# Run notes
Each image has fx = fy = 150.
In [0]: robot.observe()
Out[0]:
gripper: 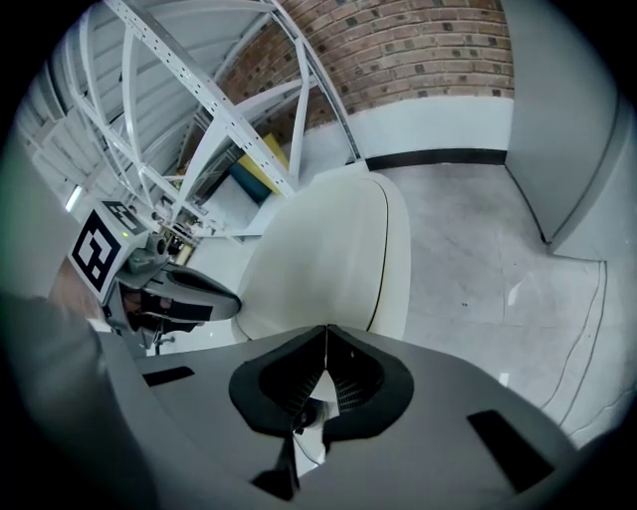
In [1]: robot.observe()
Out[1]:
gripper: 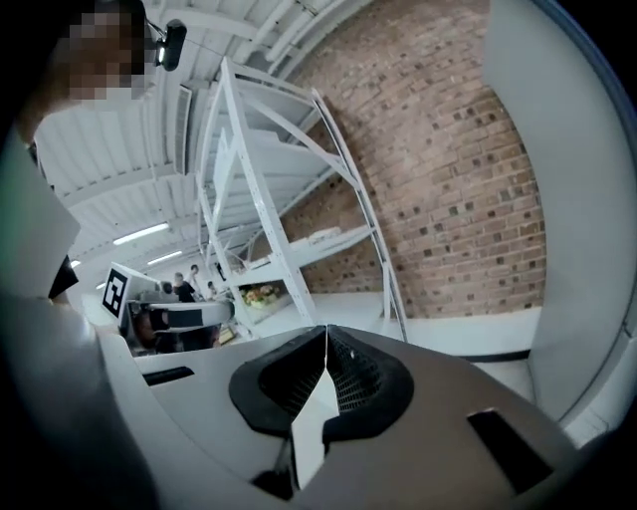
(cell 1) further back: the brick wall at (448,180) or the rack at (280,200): rack
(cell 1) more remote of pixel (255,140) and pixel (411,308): pixel (411,308)
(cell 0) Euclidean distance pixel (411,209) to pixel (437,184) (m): 0.21
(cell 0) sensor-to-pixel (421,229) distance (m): 0.53
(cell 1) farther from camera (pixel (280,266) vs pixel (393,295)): pixel (393,295)
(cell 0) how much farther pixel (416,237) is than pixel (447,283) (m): 0.13
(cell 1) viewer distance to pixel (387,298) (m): 0.71
